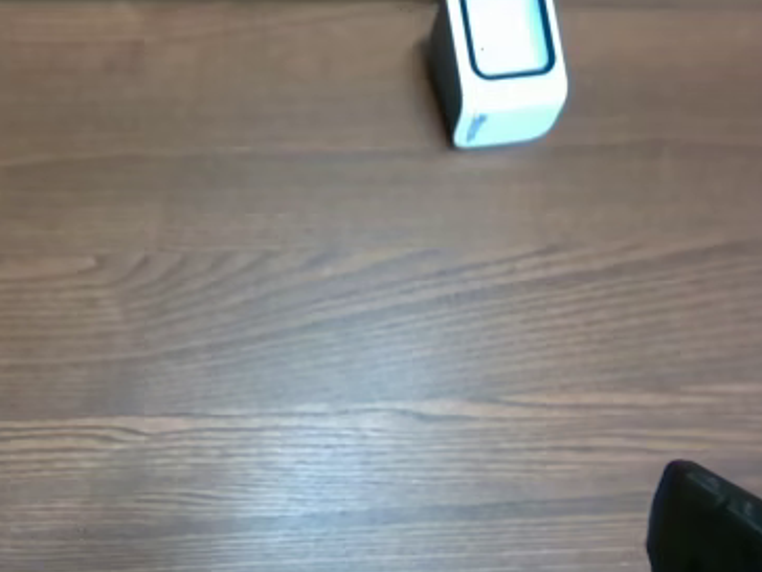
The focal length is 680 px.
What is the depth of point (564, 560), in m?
0.457
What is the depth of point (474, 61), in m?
0.534
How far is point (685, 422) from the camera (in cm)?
50.1
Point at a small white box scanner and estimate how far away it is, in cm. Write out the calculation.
Position in the image: (495, 47)
Edges: (431, 64), (559, 46)
Size in the image = sqrt((559 - 431)^2 + (64 - 46)^2) = 129 px
Actual size: about 10.2 cm
Depth = focal length * actual size / size in the image = 680 * 10.2 / 129 = 53.8 cm
